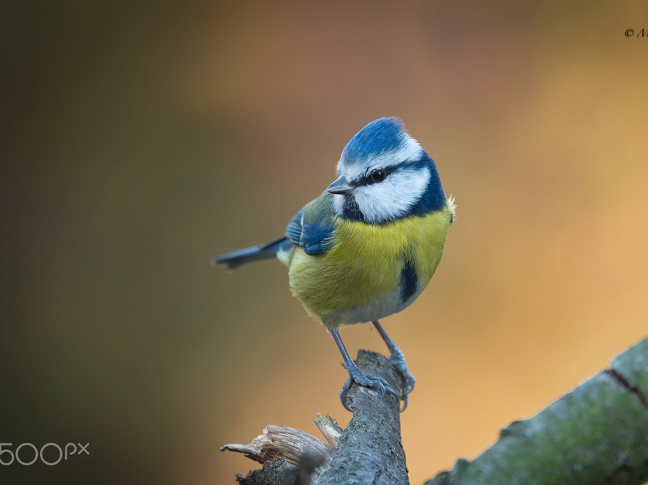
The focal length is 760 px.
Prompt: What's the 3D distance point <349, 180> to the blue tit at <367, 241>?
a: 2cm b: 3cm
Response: a

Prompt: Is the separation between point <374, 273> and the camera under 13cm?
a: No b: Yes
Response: a

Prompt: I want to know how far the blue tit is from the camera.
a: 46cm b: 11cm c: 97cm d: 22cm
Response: d

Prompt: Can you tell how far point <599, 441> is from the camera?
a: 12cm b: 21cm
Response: a

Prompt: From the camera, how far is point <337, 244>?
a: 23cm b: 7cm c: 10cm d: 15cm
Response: a

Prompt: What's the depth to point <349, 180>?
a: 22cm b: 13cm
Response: a

